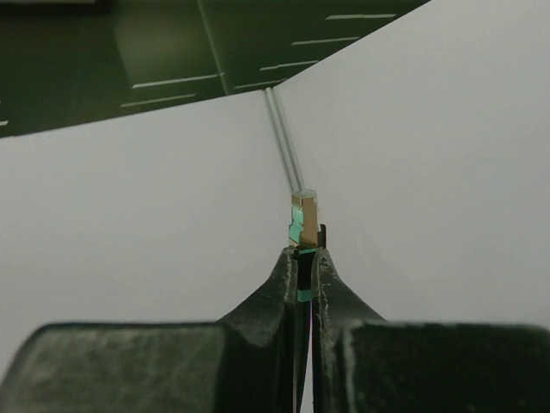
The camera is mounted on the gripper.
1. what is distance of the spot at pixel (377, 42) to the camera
Its depth is about 63.9 centimeters.
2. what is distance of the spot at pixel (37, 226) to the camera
Its depth is about 74.6 centimeters.
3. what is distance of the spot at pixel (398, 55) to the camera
Its depth is about 61.2 centimeters.
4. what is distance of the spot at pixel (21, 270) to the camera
Its depth is about 72.9 centimeters.
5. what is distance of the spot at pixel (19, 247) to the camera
Its depth is about 73.3 centimeters.
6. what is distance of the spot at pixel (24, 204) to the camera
Its depth is about 74.4 centimeters.
